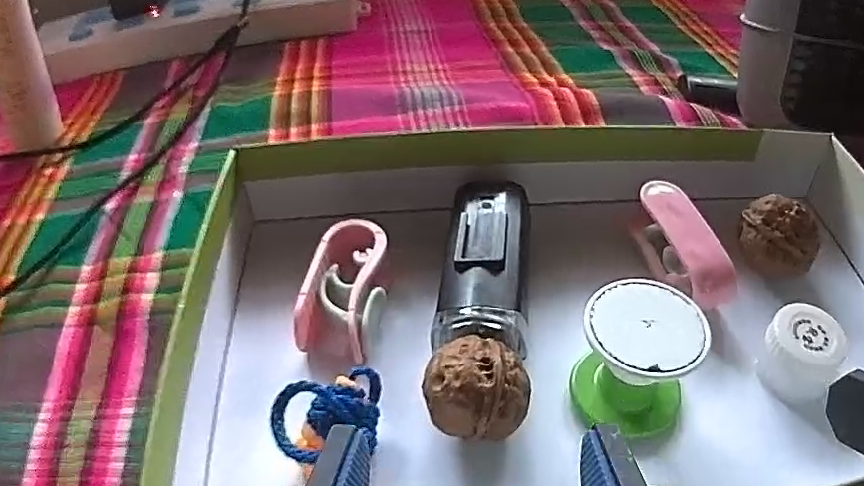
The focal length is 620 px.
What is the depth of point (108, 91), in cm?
32.0
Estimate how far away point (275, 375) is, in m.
0.18
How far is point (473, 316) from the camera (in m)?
0.17
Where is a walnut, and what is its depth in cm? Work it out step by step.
Pixel: (475, 382)
Edge pixels: (421, 385), (530, 389)
Apparent span = √((530 − 421)² + (389 − 385)²) = 109 px
Physical span ≈ 2.8 cm
Depth = focal length × physical span / apparent span = 620 × 2.8 / 109 = 15.9 cm
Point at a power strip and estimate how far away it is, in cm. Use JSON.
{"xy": [310, 0], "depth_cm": 34.3}
